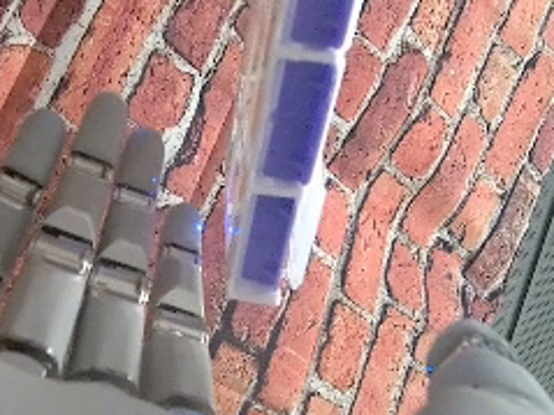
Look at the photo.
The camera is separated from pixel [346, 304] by 690 millimeters.
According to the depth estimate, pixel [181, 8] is 591 millimeters from the camera.
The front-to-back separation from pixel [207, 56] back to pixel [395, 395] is 98 millimeters.
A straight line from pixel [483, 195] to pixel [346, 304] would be 277 millimeters long.
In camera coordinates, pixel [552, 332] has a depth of 1595 millimeters.
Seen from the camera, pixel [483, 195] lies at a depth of 839 millimeters.
